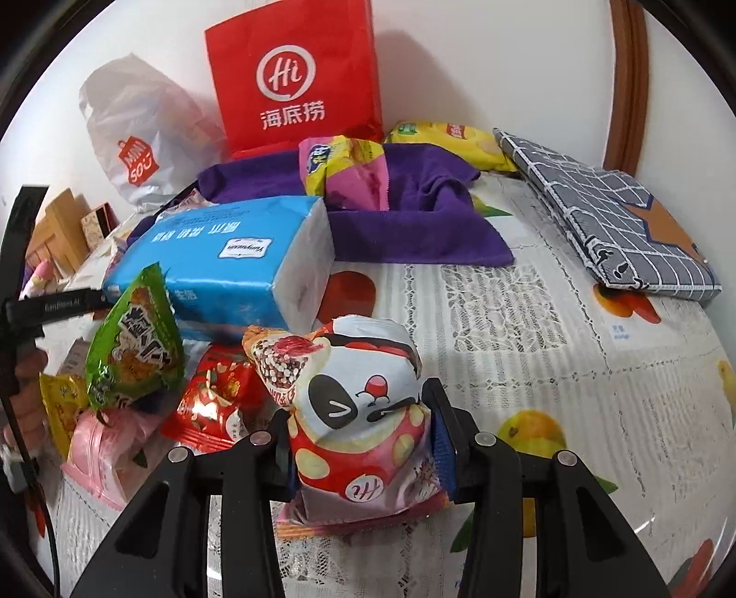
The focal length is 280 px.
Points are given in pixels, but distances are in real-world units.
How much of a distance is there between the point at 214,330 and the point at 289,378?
3.96 inches

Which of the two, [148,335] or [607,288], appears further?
[607,288]

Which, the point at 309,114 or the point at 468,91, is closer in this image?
the point at 309,114

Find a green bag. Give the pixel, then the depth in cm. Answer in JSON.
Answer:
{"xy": [134, 350], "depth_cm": 9.8}

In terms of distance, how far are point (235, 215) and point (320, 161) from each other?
0.376ft

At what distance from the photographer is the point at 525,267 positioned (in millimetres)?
190

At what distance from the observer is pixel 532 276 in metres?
0.183

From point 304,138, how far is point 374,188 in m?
0.176

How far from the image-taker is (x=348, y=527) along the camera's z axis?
8.4 centimetres

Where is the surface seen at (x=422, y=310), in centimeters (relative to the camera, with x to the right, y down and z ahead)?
(2.9, -0.1, 16.9)

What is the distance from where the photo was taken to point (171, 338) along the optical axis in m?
0.120

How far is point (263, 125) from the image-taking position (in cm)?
31.0

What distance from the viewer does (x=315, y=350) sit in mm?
75

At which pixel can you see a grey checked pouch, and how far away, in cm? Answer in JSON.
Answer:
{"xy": [607, 226], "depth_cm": 19.4}

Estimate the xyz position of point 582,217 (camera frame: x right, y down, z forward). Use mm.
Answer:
(179, -82, 185)

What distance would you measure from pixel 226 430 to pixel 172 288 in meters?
0.079

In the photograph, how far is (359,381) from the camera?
7.2 cm

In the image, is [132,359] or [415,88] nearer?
[132,359]

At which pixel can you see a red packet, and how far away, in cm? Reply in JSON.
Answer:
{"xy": [214, 400], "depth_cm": 10.8}

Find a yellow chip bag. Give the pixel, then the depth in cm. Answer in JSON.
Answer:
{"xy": [456, 140], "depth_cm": 32.4}

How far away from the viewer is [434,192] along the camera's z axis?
206 mm

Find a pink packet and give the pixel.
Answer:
(104, 446)
